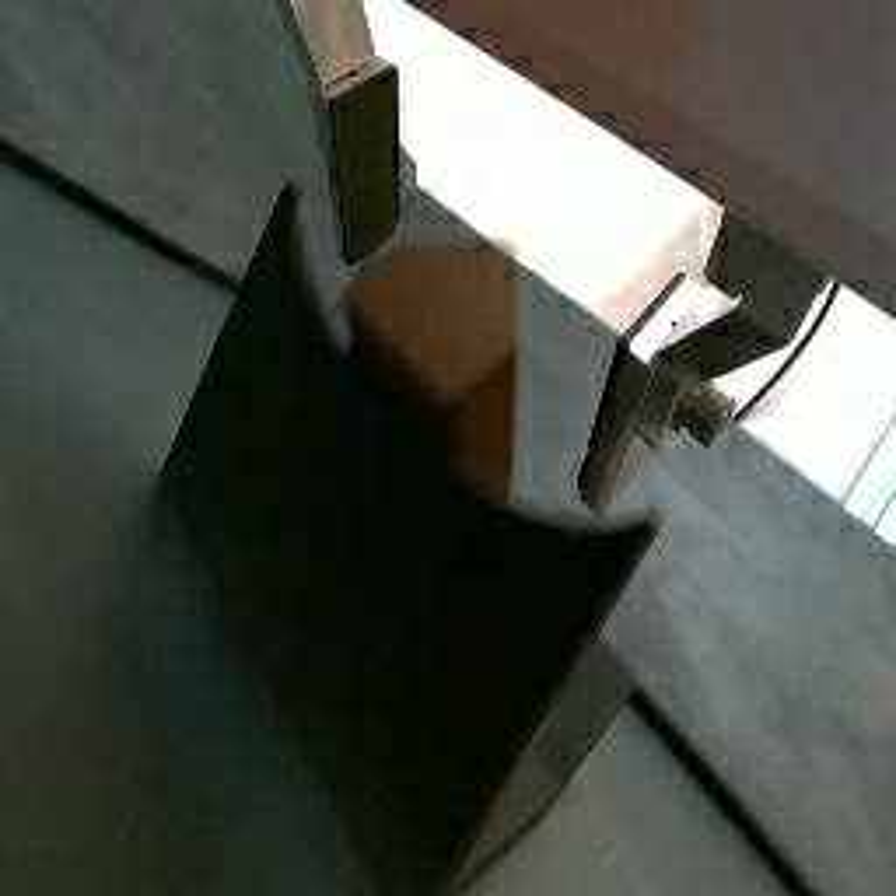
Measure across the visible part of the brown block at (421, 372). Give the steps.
Actual size ≈ 3.2 cm
Edges: (372, 372), (512, 372)
Size in pixels = 512 - 372 = 140 px
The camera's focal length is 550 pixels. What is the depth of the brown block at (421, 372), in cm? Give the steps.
Depth = focal length × actual size / size in pixels = 550 × 3.2 / 140 = 12.6 cm
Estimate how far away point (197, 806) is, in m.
0.10
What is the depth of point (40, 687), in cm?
9.2
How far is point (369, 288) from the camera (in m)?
0.13
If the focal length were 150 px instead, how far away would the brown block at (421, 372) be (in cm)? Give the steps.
Depth = focal length × actual size / size in pixels = 150 × 3.2 / 140 = 3.4 cm
